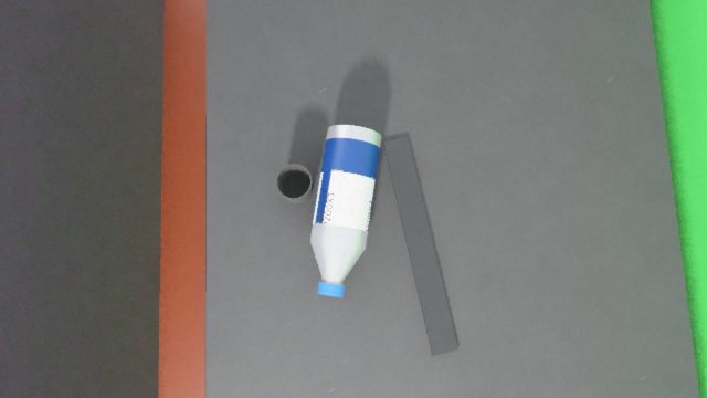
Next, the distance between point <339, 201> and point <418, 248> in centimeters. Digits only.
12.0
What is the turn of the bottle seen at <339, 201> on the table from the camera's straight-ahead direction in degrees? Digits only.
9
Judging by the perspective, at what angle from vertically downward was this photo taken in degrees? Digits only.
8
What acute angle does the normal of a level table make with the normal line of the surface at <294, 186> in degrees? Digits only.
0
